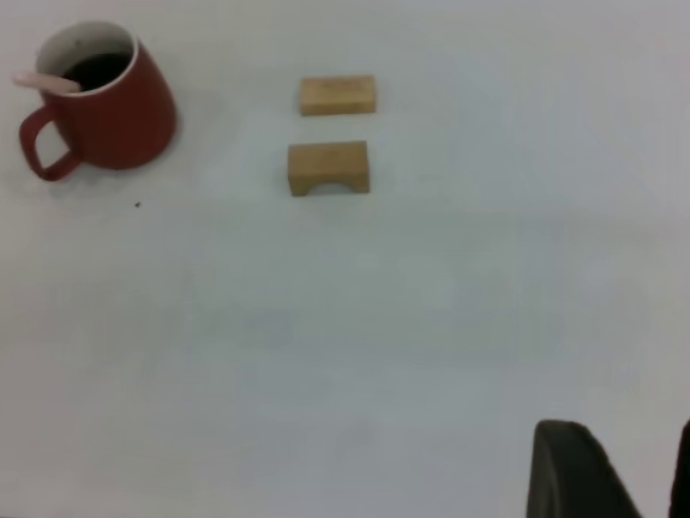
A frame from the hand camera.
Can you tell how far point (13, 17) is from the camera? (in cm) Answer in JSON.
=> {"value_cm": 69.9}
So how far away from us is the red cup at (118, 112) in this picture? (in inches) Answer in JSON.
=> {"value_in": 21.8}
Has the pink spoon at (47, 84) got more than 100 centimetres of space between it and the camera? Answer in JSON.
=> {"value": false}
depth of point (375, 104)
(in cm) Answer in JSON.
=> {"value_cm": 62.3}
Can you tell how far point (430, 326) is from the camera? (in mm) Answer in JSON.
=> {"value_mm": 518}
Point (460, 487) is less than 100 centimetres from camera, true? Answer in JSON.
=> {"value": true}
